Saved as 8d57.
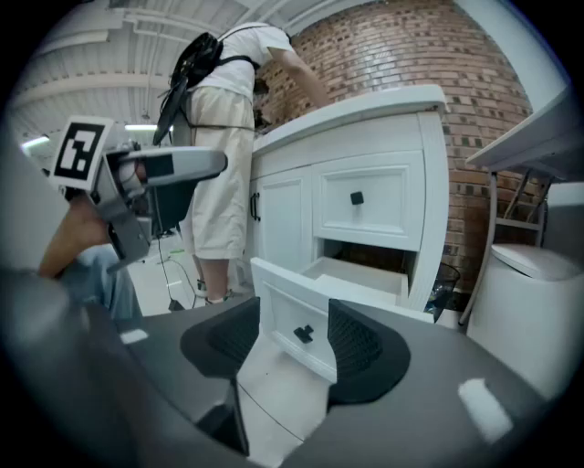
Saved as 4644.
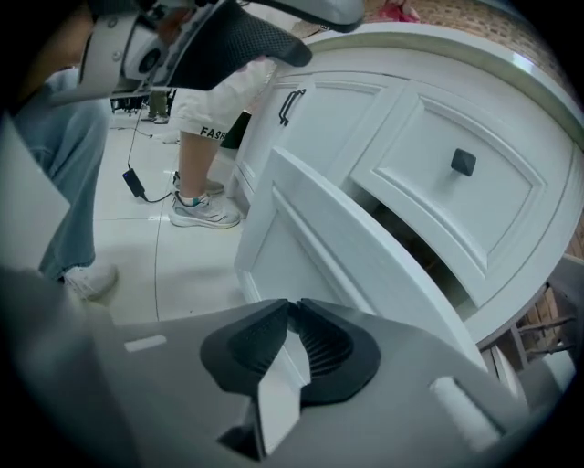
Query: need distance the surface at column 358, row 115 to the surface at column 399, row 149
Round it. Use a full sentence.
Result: A string stretched from the surface at column 358, row 115 to the surface at column 399, row 149 would measure 11 cm.
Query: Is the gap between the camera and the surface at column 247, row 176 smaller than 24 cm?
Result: no
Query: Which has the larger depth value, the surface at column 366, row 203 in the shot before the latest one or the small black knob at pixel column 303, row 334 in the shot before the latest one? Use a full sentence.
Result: From the camera's viewpoint, the farther of the surface at column 366, row 203 in the shot before the latest one and the small black knob at pixel column 303, row 334 in the shot before the latest one is the surface at column 366, row 203 in the shot before the latest one.
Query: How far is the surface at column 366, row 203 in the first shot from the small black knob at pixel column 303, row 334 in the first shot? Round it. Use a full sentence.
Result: The straight-line distance between the surface at column 366, row 203 in the first shot and the small black knob at pixel column 303, row 334 in the first shot is 30 cm.
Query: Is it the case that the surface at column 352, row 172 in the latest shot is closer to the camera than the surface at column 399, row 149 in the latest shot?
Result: no
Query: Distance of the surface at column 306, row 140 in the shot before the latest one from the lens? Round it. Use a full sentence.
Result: The image puts the surface at column 306, row 140 in the shot before the latest one at a depth of 37 cm.
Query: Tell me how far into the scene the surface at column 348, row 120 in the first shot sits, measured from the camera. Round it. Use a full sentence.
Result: The z-distance from the camera to the surface at column 348, row 120 in the first shot is 27 cm.
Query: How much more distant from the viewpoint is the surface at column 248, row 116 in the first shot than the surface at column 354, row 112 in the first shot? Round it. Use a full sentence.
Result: The depth gap between the surface at column 354, row 112 in the first shot and the farther surface at column 248, row 116 in the first shot is 16 cm.
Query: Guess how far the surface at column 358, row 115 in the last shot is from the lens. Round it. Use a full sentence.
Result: From where the picture was taken, the surface at column 358, row 115 in the last shot is about 19 cm away.
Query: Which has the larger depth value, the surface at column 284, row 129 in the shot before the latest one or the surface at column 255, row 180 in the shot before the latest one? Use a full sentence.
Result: When the surface at column 284, row 129 in the shot before the latest one and the surface at column 255, row 180 in the shot before the latest one are compared by camera distance, the farther is the surface at column 255, row 180 in the shot before the latest one.
